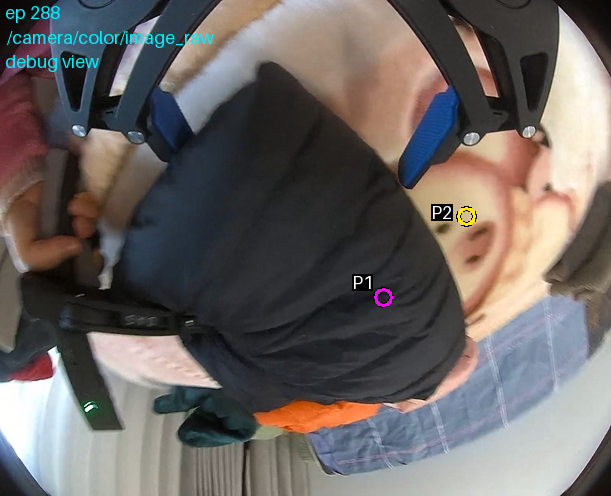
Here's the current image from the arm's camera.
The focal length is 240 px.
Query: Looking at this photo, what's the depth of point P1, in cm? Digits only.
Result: 11.3
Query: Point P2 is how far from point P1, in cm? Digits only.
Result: 13.7
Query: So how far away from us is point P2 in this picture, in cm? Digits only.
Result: 17.6
